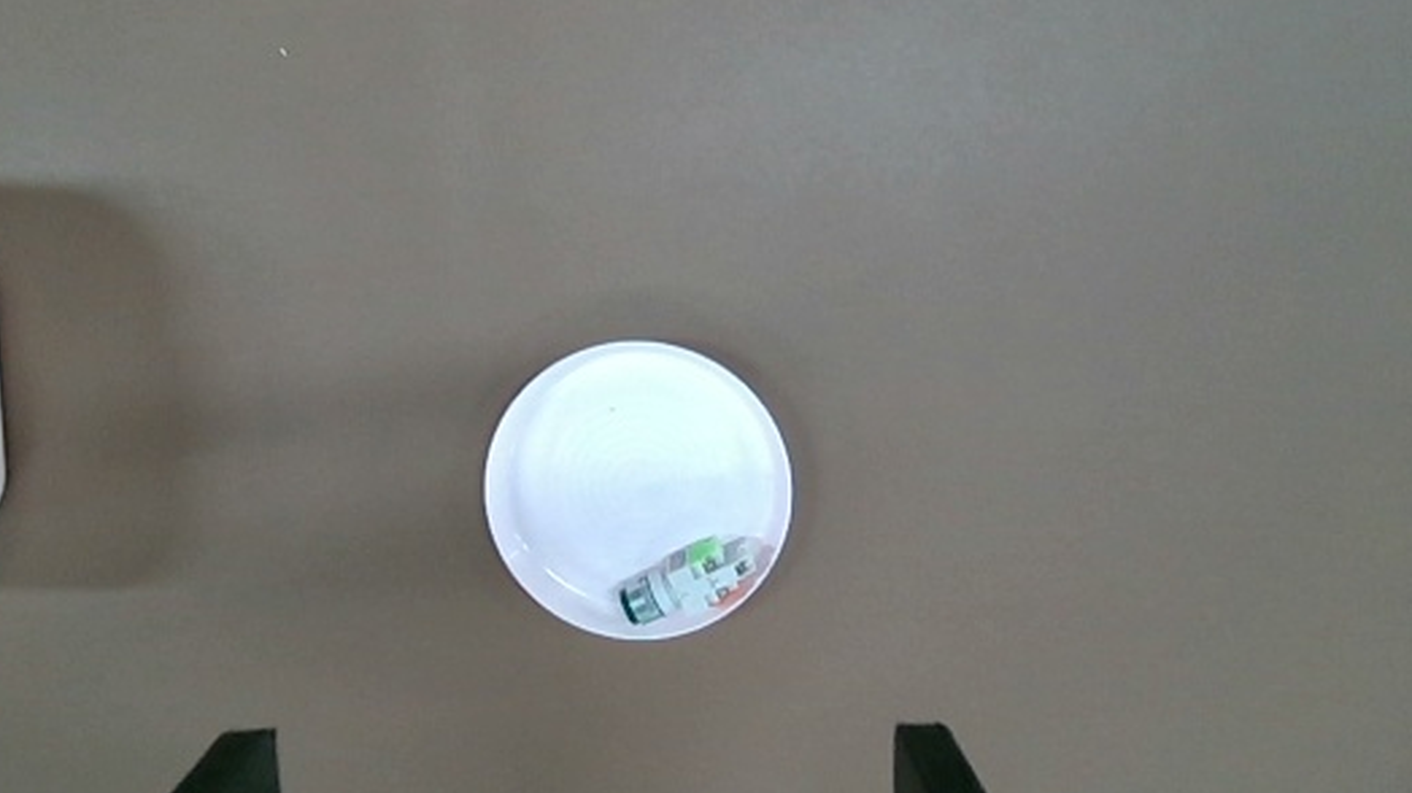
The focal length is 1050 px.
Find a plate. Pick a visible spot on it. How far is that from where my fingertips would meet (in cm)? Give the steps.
Where the fingertips would meet: at (587, 745), depth ≈ 16.4 cm
Plate: at (635, 454), depth ≈ 63.7 cm
Forward = object depth − fingertip depth = 63.7 − 16.4 = 47.3 cm
Right of the fingertips ≈ -0.2 cm
Down from the fingertips ≈ -0.6 cm
Distance = √(forward² + right² + down²) = √(47.3² + (-0.2)² + (-0.6)²) = 47.3 cm
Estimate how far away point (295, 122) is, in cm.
61.9
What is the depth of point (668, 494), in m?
0.639
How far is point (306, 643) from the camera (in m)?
0.669
